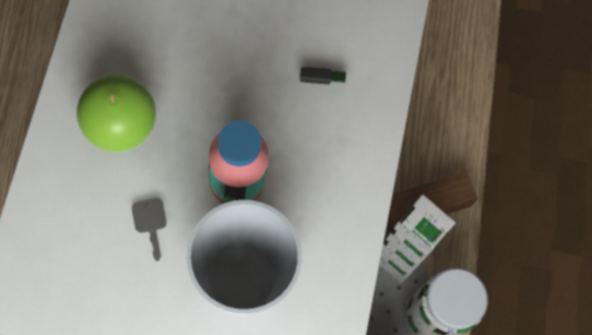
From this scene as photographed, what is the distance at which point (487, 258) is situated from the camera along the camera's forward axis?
2.020 meters

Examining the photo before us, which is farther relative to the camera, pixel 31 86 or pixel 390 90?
pixel 31 86

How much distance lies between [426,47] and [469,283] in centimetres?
35.5

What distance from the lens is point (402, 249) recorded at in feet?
3.615

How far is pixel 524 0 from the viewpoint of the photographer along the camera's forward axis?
2.187 metres

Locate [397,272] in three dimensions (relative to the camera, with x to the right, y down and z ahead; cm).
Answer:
(11.4, 11.9, 118.3)

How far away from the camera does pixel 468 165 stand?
1259 millimetres

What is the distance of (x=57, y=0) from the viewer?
1281mm

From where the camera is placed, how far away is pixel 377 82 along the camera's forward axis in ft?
2.805

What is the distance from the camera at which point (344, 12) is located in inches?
34.29

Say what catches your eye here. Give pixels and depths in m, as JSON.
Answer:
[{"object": "bottle", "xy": [237, 163], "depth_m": 0.724}, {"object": "plug", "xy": [321, 75], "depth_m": 0.842}, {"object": "key", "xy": [150, 220], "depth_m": 0.805}, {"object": "block", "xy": [439, 191], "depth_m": 1.208}]

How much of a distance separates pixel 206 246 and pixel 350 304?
0.123 meters

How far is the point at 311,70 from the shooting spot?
0.842 metres

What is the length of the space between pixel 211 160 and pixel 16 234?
0.168 metres

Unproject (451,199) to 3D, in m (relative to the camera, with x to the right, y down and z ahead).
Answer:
(0.180, 0.037, 1.206)

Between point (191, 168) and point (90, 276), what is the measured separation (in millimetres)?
114
